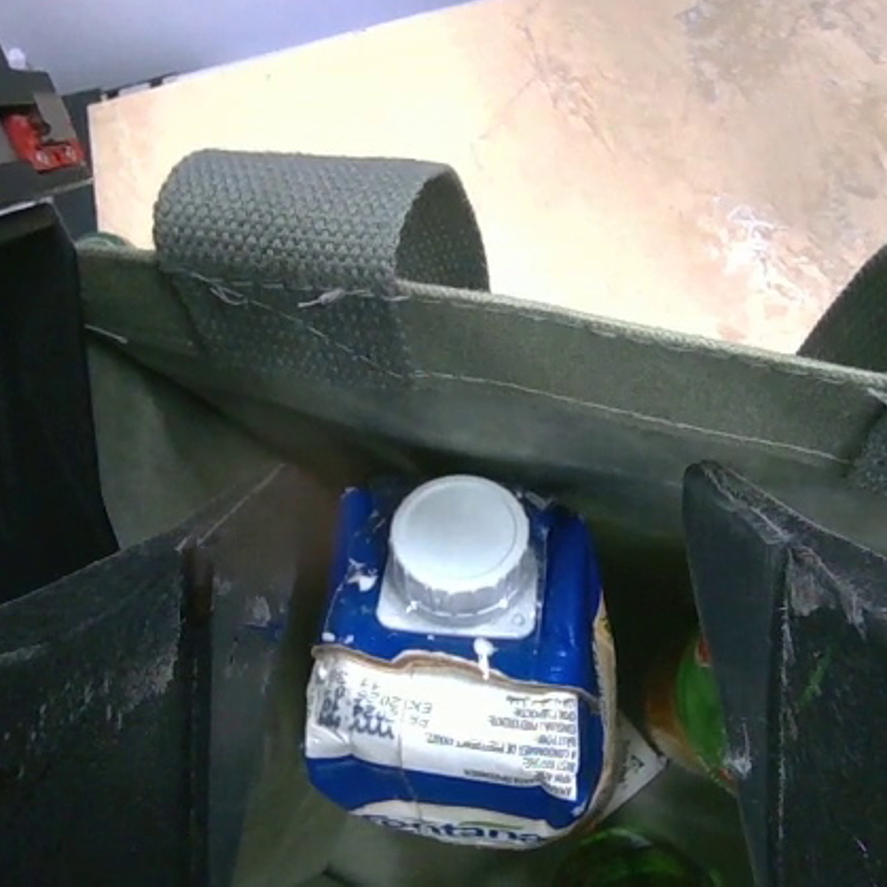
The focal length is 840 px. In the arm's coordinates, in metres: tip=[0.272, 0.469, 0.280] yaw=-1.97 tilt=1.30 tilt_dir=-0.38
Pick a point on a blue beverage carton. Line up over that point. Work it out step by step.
Blue beverage carton: pixel (462, 676)
Spot straight below the gripper: (498, 514)
Error right in the image ≈ -0.007 m
Error up in the image ≈ -0.031 m
Image right, in the arm's axes = (cos(yaw), sin(yaw)) = (cos(-1.97), sin(-1.97)) = (-0.389, -0.921)
Image up, in the arm's axes = (-sin(yaw), cos(yaw)) = (0.921, -0.389)
Move = error right × image right + error up × image up = -0.007 × (-0.389, -0.921) + (-0.031) × (0.921, -0.389) = (-0.026, 0.019) m
Goal = tip + move = (0.272, 0.469) + (-0.026, 0.019) = (0.246, 0.488) m
Length of the move = √((-0.026)² + 0.019²) = 0.032 m
Lined up before the move (within 0.02 m)? 0.032 ≥ 0.02, so no
